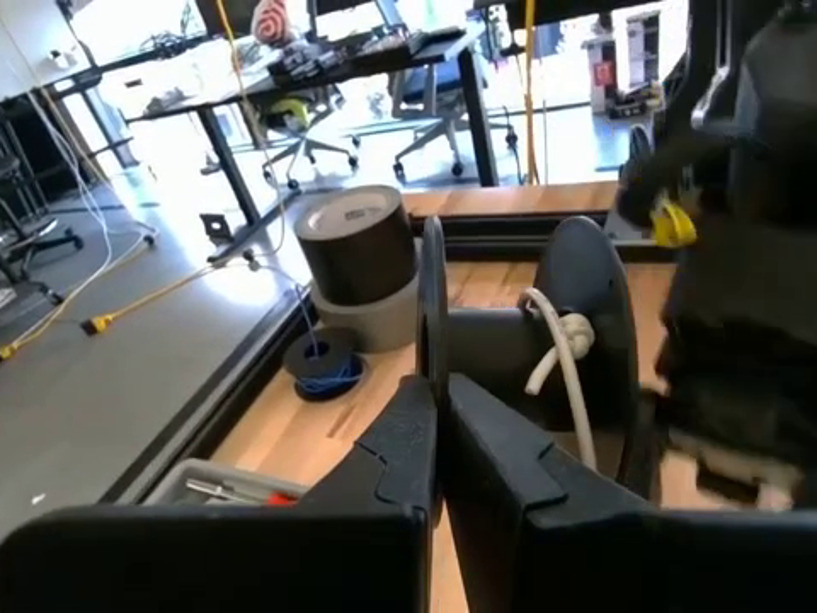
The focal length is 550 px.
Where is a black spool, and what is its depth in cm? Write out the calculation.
Location: (356, 239)
Edge pixels: (309, 264), (410, 228)
Apparent span = sqrt((410 - 309)^2 + (264 - 228)^2) = 107 px
Physical span ≈ 9.9 cm
Distance = focal length * physical span / apparent span = 550 * 9.9 / 107 = 50.9 cm
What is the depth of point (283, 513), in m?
0.036
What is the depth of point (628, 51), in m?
2.836
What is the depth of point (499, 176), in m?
2.550
